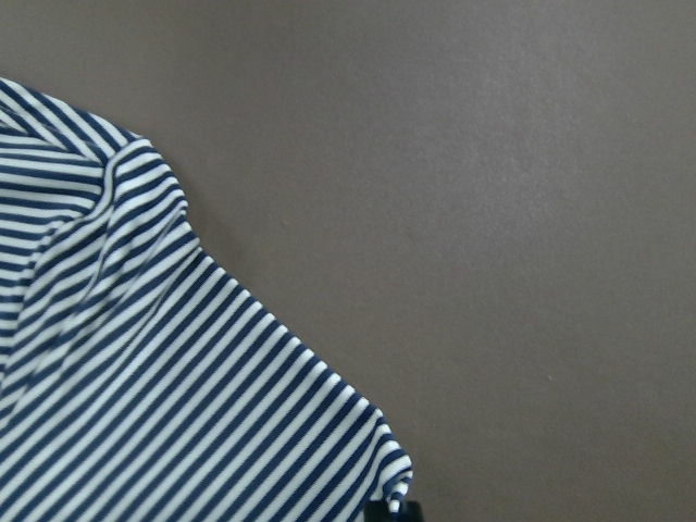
How far away from the viewer does the spot at (522, 129) sit?

0.187 m

How far away from the viewer does the spot at (531, 275) sit?

0.176 m

How far away from the viewer does the spot at (498, 34) sit?

0.196 m

How far away from the viewer does the spot at (268, 146) sit?

0.191 m

